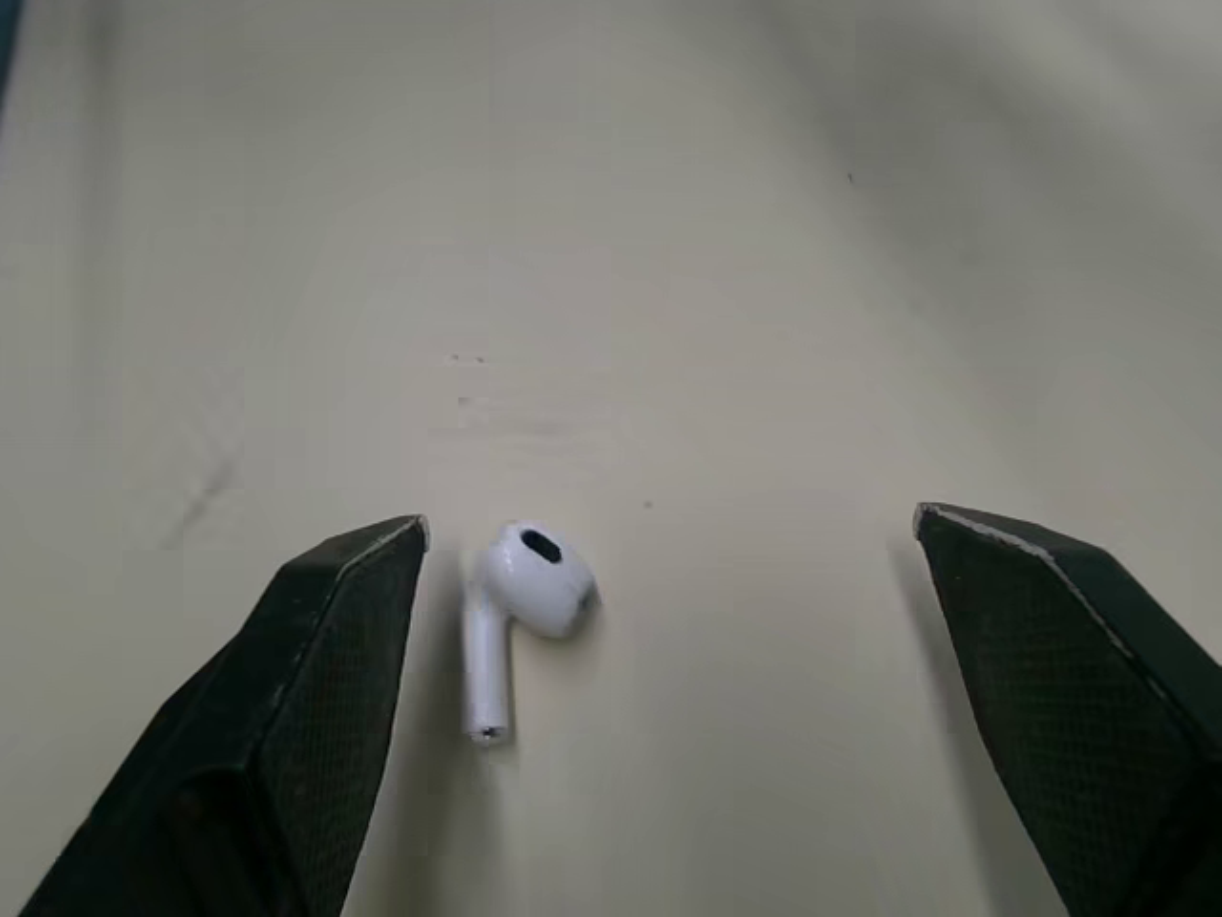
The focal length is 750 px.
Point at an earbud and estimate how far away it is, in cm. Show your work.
Pixel: (531, 581)
Edges: (466, 691), (559, 539)
Span in the image = sqrt((559 - 466)^2 + (691 - 539)^2) = 178 px
Physical span: about 2.5 cm
Distance = focal length * physical span / span in the image = 750 * 2.5 / 178 = 10.5 cm
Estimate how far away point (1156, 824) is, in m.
0.059
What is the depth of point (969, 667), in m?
0.088
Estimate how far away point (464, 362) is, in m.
0.132
